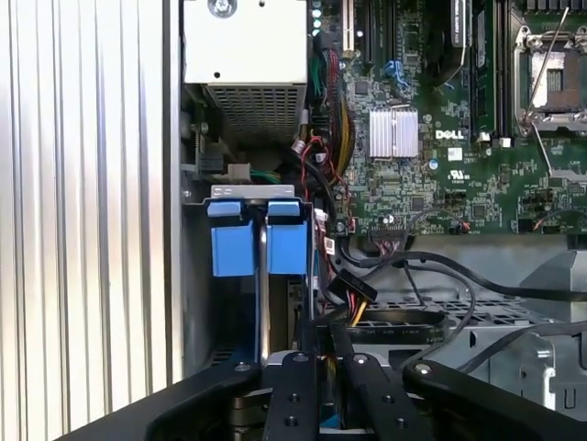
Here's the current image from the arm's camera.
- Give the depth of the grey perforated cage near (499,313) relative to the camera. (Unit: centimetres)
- Approximately 29 cm.
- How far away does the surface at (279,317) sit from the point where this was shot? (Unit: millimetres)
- The depth is 200 mm.
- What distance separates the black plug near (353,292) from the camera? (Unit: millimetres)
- The camera is 195 mm from the black plug near (353,292).
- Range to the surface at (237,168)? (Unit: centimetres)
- Depth: 24 cm.
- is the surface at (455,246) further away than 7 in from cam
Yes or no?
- Yes.
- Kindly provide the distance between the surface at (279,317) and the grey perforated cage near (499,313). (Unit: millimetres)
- About 195 mm, straight-line.
